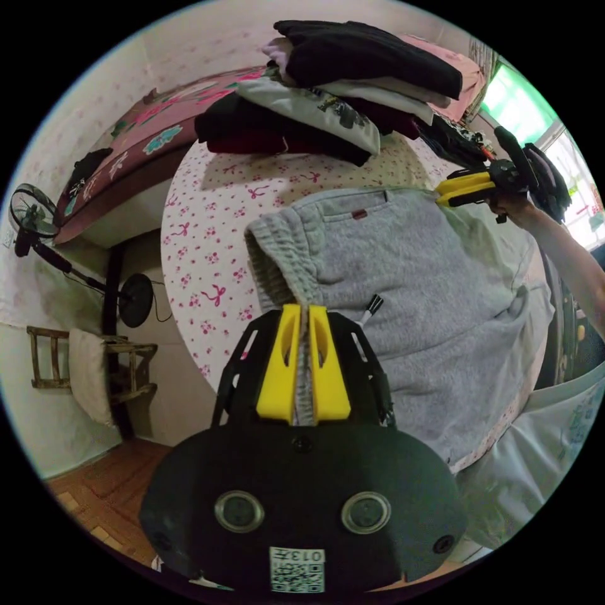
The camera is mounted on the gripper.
I need the actual distance from the point at (381, 264) to the point at (390, 170), not the on-screen one. I need it in centimetres. Answer: about 26.4 cm
At what distance from the camera does the point at (186, 336) appear in centimetres? Answer: about 22.2 cm
Depth to the point at (454, 275), please. I need it in centimetres. Answer: about 24.5 cm
